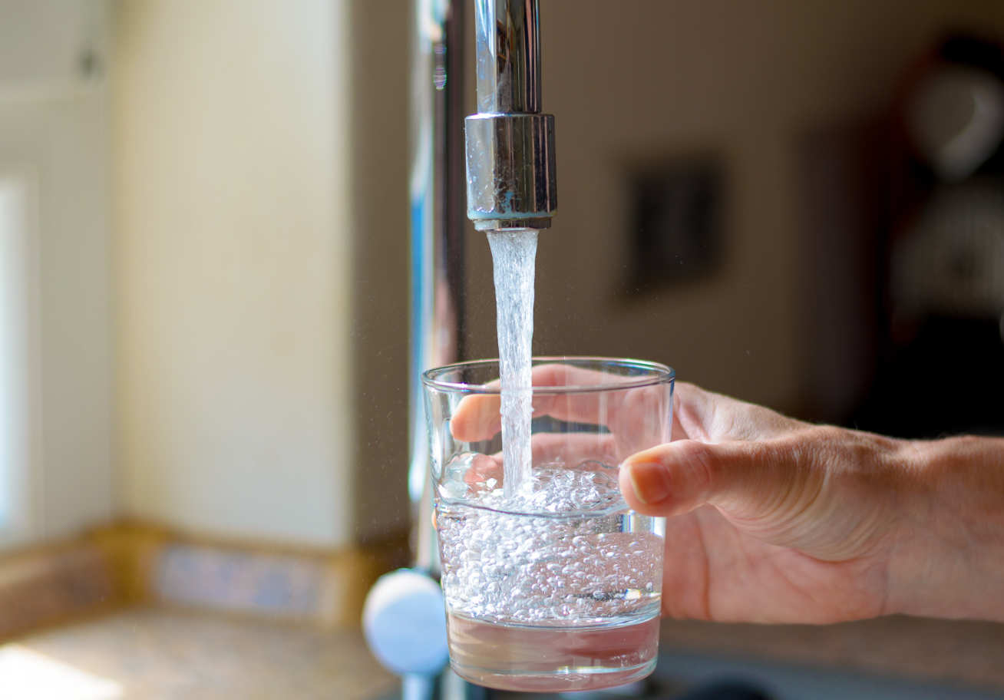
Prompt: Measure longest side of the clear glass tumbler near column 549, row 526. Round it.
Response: 11 centimeters

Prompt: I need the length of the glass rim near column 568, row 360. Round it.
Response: 8 centimeters

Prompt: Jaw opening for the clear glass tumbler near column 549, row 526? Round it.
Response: 7 centimeters

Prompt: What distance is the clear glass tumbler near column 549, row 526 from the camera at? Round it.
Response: 49 centimeters

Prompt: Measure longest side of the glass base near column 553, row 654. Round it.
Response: 7 centimeters

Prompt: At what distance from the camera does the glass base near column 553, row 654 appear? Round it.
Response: 51 centimeters

